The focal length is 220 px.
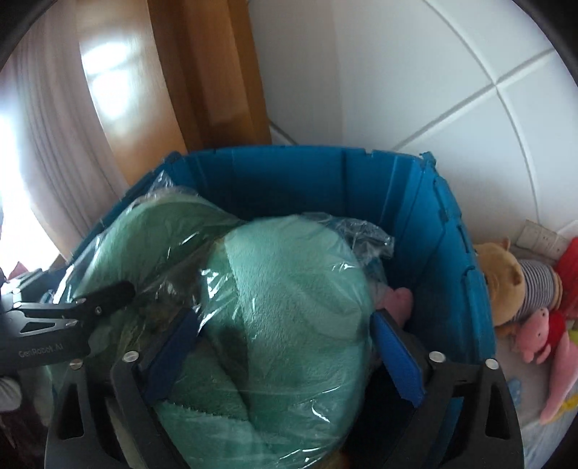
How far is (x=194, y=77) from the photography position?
27.4 centimetres

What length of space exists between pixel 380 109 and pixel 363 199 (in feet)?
0.597

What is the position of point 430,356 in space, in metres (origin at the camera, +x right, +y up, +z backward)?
(0.058, -0.044, -0.066)

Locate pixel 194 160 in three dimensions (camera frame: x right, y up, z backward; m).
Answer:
(-0.151, 0.142, -0.332)

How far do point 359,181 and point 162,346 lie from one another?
0.285m

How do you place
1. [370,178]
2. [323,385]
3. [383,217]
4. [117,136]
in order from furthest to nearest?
[117,136] → [383,217] → [370,178] → [323,385]

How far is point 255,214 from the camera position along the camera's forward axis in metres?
0.370

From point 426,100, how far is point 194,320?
1.416 ft

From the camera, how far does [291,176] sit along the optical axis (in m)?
0.305

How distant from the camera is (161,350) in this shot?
0.072m

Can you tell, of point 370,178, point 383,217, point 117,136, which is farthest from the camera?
point 117,136

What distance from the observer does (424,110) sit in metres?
0.274

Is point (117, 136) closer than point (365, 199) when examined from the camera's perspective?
No

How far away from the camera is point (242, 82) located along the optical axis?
0.883ft

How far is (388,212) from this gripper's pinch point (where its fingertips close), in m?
0.239

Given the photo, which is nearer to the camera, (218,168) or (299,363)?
(299,363)

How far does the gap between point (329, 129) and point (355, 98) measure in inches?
3.22

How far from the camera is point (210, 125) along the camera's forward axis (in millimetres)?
343

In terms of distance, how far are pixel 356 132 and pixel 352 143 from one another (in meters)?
0.024

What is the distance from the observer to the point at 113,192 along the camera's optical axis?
0.879 meters

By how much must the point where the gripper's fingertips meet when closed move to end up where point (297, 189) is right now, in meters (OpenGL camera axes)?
(0.016, 0.117, -0.188)

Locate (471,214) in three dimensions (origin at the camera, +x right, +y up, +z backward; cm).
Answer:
(40.6, 6.8, -35.6)

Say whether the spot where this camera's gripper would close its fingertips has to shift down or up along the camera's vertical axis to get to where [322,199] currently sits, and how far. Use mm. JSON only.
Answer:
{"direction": "up", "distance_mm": 103}

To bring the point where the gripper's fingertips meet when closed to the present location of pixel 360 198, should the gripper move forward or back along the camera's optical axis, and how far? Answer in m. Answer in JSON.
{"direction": "forward", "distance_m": 0.168}

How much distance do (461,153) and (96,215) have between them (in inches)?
54.27

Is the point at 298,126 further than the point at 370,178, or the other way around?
the point at 298,126

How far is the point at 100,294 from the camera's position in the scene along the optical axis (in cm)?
10.6
